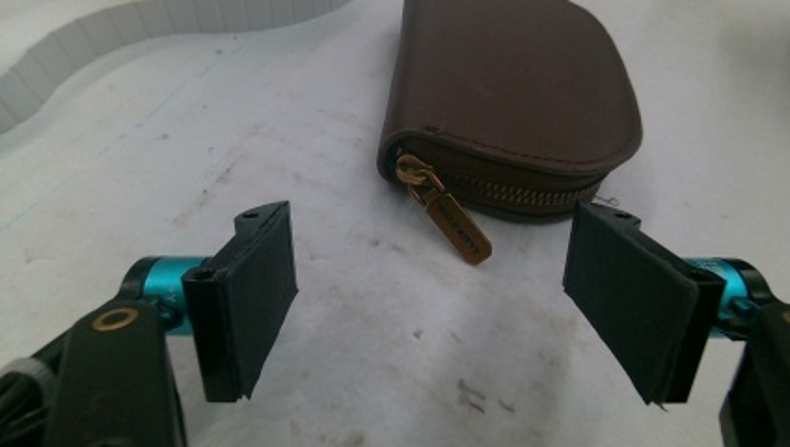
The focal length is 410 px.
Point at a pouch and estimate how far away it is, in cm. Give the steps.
Location: (511, 121)
Opposite edges: (382, 131), (640, 131)
Apparent size = 640 - 382 = 258 px
Physical size: about 8.4 cm
Distance = focal length * physical size / apparent size = 410 * 8.4 / 258 = 13.3 cm
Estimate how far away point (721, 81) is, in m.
0.206
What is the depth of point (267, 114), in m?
0.151
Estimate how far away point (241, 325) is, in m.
0.070
